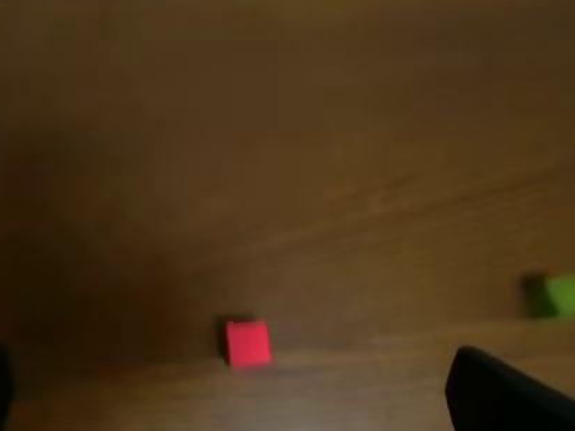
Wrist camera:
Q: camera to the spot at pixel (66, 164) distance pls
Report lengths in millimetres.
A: I'd estimate 358 millimetres.
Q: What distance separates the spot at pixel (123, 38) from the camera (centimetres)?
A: Somewhere near 41 centimetres.
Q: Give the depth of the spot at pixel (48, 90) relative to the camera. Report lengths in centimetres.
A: Roughly 38 centimetres.
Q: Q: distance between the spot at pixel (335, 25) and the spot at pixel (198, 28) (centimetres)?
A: I'd say 14 centimetres.
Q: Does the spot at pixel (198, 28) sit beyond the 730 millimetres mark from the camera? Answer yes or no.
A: no
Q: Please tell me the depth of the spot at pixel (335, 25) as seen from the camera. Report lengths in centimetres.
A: It's about 46 centimetres away.
